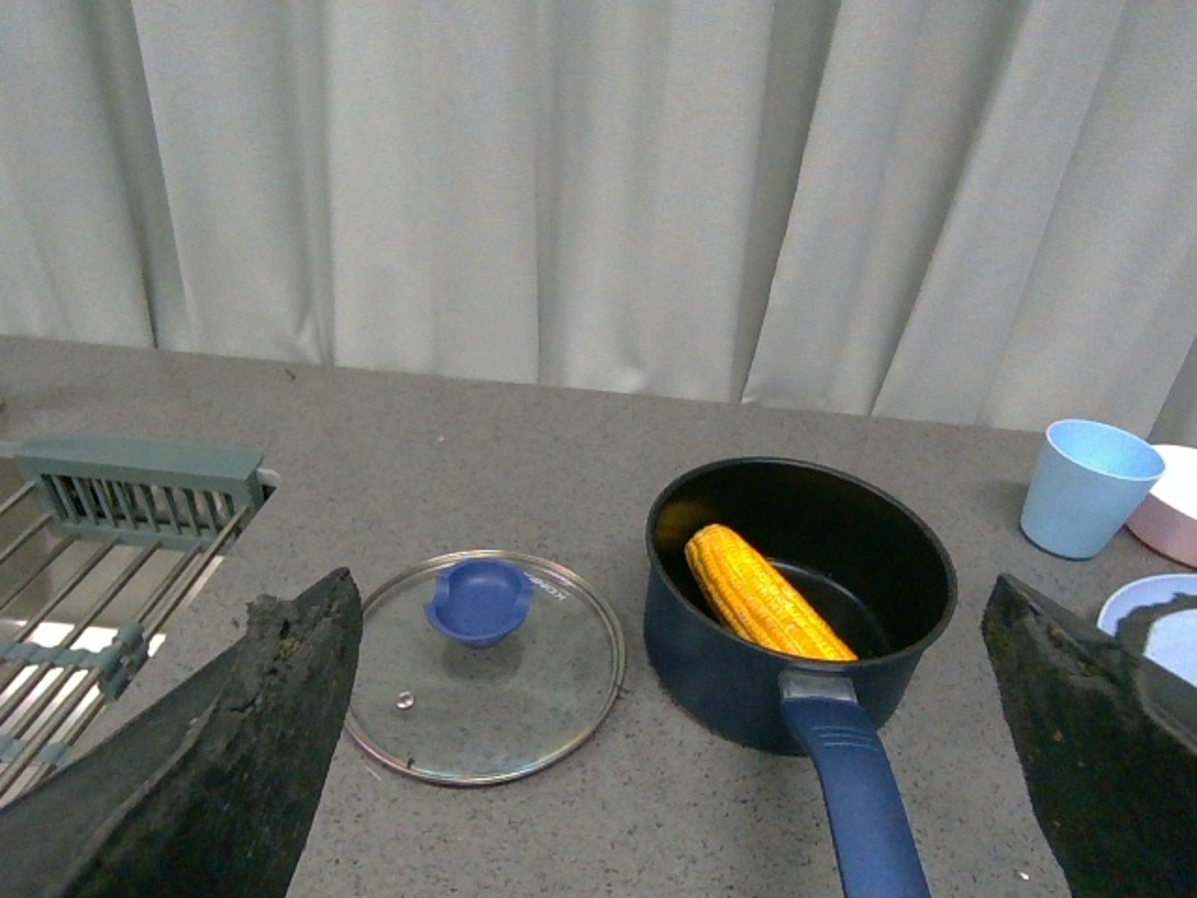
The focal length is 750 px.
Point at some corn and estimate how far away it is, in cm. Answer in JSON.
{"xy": [754, 599], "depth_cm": 41.3}
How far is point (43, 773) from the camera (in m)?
0.407
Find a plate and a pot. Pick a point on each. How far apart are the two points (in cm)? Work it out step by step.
Plate: pixel (1162, 631), depth ≈ 47.2 cm
Pot: pixel (866, 562), depth ≈ 47.4 cm
Difference across the image ≈ 19.4 cm
Depth difference = 47.4 - 47.2 = 0.2 cm
Straight-line distance = √(difference across the image² + depth difference²) = √(19.4² + 0.2²) = 19.4 cm
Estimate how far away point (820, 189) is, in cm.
58.2
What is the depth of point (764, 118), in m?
0.577
